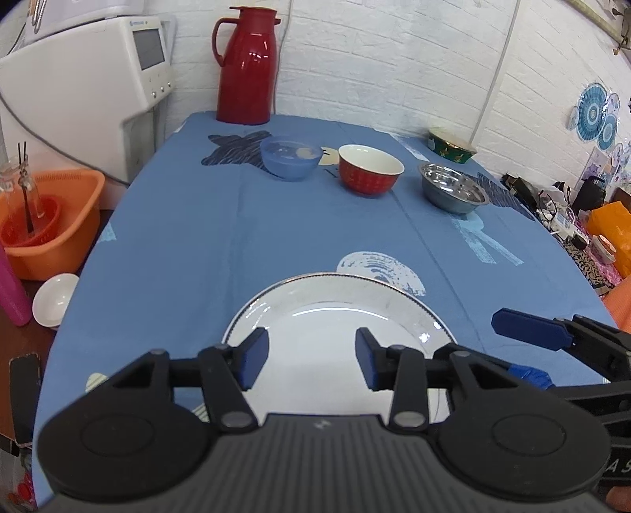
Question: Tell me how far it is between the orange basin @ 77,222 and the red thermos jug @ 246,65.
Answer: I get 487 mm.

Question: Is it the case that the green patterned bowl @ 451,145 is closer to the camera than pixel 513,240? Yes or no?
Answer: No

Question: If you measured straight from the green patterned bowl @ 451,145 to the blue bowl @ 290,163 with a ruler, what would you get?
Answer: Best guess: 547 mm.

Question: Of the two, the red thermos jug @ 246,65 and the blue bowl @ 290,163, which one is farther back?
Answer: Farther: the red thermos jug

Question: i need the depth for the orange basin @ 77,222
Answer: It's 376 mm away.

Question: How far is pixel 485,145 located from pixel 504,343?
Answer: About 903 mm.

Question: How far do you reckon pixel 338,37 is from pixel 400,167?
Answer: approx 481 mm

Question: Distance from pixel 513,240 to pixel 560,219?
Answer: Roughly 669 mm in a straight line.

